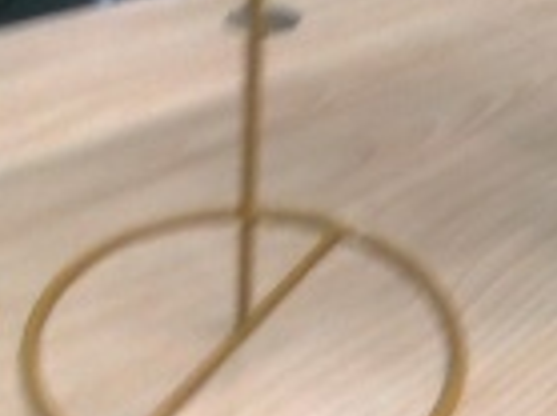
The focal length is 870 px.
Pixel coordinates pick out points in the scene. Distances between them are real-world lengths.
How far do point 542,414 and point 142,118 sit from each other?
0.264 metres

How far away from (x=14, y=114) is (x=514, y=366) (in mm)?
293

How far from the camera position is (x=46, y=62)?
520mm

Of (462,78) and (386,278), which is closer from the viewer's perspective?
(386,278)

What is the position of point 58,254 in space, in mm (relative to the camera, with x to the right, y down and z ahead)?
(-92, 19, 362)

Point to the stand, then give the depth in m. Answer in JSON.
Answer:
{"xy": [250, 342], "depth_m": 0.318}

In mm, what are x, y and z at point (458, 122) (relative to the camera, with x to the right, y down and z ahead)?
(97, -46, 470)

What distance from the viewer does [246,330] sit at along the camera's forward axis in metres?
0.319

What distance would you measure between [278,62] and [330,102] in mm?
59

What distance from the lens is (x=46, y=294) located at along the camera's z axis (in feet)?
1.098

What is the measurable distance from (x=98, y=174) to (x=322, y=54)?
0.605ft

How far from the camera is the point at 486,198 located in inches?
16.02

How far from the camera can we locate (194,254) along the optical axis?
363mm

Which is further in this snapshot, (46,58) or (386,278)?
(46,58)

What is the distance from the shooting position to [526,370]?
31.1cm

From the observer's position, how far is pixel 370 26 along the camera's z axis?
57.9 centimetres

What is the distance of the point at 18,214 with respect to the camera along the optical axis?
385 millimetres

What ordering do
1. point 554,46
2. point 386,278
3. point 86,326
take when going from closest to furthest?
point 86,326
point 386,278
point 554,46
